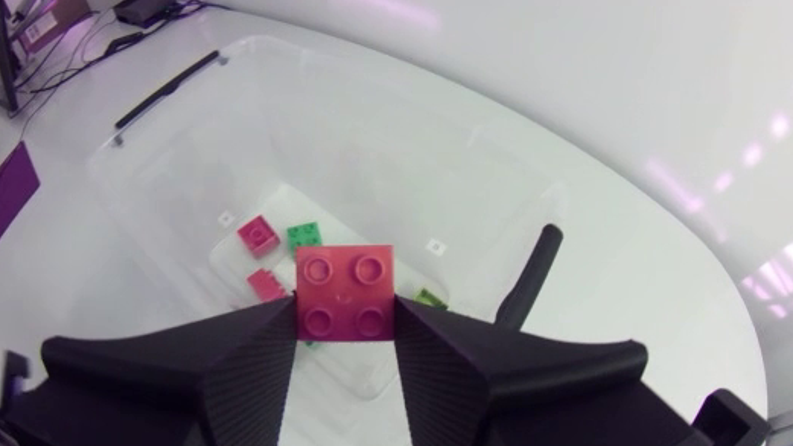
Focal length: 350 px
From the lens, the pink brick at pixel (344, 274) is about 10.3 cm away.
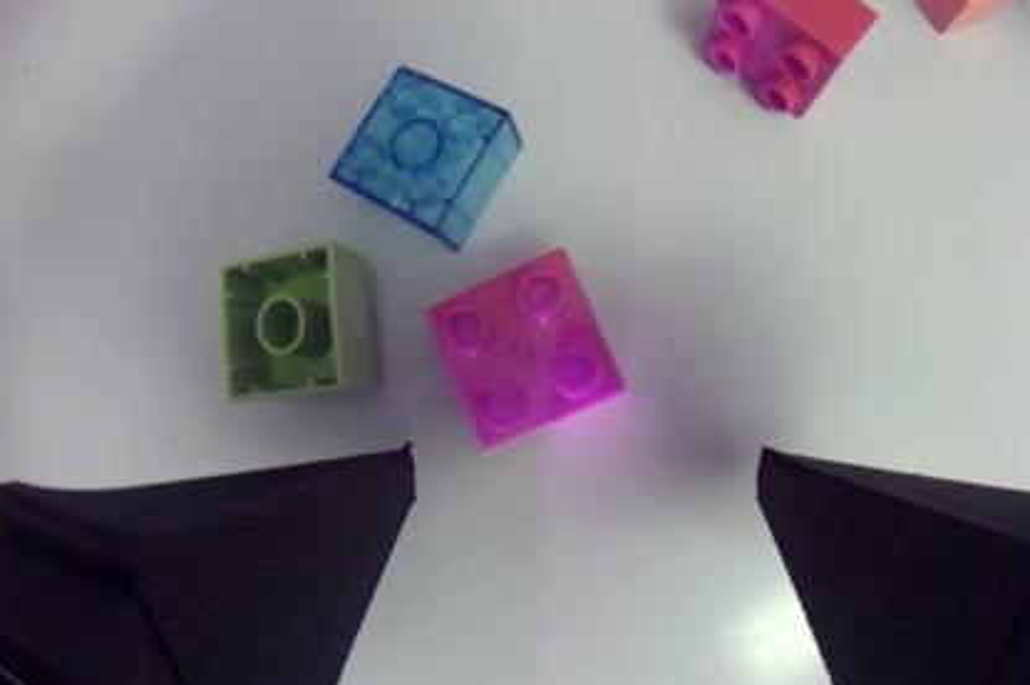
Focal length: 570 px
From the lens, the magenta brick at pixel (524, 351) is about 10.9 cm away.
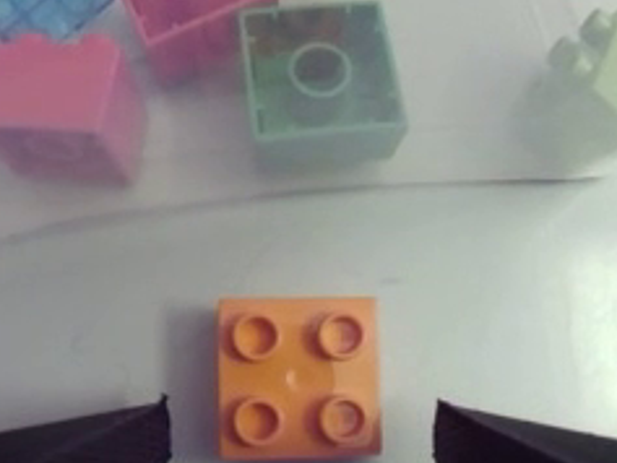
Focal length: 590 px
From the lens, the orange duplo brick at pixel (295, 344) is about 11.3 cm away.
